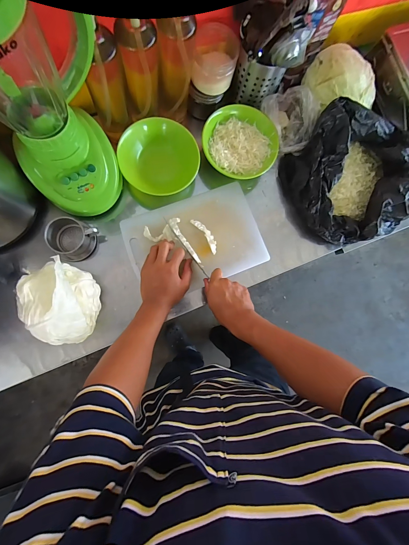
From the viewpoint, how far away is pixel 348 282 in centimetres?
145.0

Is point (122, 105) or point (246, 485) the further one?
point (122, 105)

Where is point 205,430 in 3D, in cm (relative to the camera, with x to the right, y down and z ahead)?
(0.1, 18.8, 29.8)

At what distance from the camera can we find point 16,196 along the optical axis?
48.8cm

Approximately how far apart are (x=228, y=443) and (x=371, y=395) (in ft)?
0.630

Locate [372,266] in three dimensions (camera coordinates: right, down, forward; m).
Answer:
(0.997, -0.036, 1.490)

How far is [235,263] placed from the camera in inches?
23.20

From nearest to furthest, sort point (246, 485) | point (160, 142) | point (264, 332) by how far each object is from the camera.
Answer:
1. point (246, 485)
2. point (264, 332)
3. point (160, 142)

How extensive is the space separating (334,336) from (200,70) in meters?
1.400

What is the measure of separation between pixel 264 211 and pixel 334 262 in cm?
102.8

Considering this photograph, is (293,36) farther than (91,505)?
Yes

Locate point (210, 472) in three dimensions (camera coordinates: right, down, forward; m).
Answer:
(0.005, 0.173, 0.216)

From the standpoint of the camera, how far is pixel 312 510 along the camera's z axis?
183 mm

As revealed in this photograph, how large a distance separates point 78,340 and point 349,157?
0.721 m

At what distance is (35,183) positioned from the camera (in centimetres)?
48.3

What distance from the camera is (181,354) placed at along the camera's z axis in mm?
1256

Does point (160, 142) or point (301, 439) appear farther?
point (160, 142)

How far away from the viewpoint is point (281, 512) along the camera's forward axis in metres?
0.183

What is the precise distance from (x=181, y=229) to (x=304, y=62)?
49.7 cm

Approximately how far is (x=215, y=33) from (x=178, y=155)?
233mm

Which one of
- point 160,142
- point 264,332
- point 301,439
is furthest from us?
point 160,142

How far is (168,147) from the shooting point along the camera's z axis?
55.0cm

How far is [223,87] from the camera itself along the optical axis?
21.35 inches
